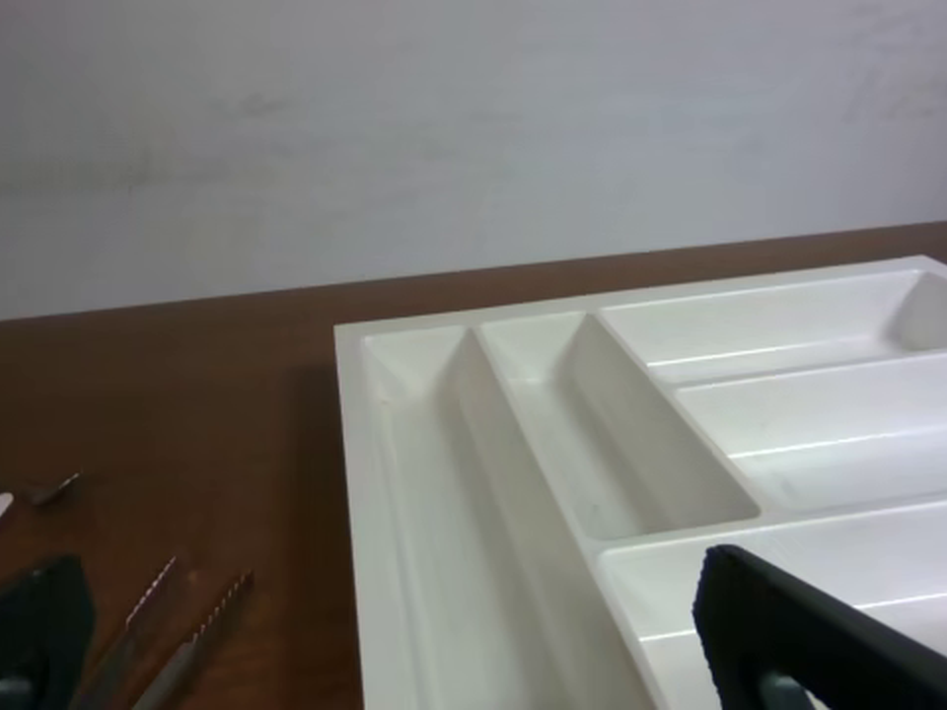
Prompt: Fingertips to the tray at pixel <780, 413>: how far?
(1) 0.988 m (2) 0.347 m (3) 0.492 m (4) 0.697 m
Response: (2)

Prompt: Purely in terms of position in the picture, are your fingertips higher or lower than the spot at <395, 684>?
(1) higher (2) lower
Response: (1)

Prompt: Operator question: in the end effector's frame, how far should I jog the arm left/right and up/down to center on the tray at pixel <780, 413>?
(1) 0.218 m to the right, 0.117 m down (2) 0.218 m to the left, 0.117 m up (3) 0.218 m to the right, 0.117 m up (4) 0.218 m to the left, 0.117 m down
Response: (1)

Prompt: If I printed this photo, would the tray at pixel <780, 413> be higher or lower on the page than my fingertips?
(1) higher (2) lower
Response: (1)

